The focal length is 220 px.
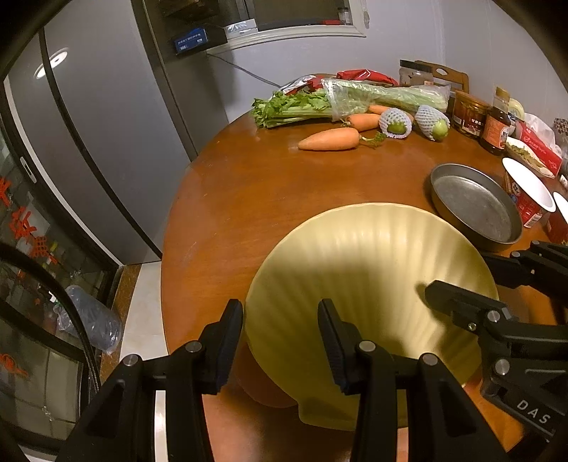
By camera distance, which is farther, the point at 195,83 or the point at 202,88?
the point at 202,88

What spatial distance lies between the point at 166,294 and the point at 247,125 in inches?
15.36

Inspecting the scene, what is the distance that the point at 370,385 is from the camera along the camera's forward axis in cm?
5.7

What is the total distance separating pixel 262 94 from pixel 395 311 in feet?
4.469

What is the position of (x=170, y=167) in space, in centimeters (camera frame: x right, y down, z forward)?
(-43.0, -31.1, 72.2)

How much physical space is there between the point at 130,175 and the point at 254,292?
92.8 centimetres

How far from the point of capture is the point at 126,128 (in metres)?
0.555

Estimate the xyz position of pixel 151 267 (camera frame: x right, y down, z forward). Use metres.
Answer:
(-0.841, 0.124, 1.226)

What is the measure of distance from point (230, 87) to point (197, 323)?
1.340 meters

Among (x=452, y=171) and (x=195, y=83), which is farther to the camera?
(x=195, y=83)

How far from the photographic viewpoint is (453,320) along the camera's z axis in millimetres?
86

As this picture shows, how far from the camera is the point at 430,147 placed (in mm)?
275

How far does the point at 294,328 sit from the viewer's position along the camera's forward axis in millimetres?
126

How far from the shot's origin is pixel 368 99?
300 mm

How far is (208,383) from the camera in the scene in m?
0.063

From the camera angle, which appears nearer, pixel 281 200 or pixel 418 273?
pixel 418 273

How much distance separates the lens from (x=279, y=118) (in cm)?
35.0

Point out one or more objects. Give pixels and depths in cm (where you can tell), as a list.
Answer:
- round wooden desk [248,192]: 25.4 cm
- ribbed yellow bowl [369,284]: 14.0 cm
- grey refrigerator [106,124]
